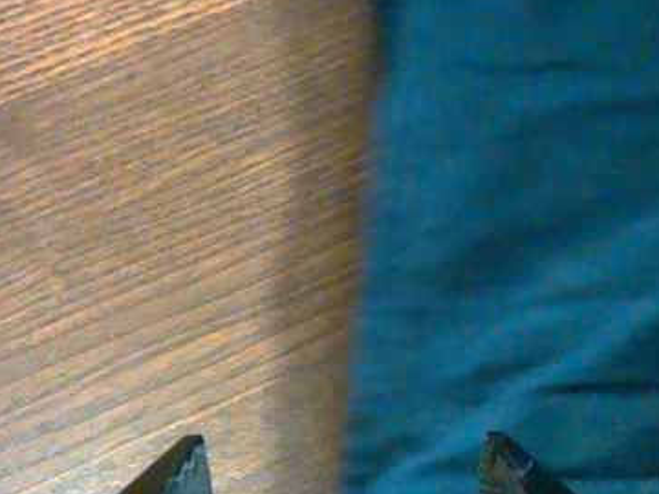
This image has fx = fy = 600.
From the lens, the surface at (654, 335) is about 0.199 m away.
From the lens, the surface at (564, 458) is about 0.204 m away.
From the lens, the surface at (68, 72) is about 0.164 m away.
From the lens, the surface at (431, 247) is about 0.186 m away.
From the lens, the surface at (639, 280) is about 0.195 m away.
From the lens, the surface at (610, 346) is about 0.198 m away.
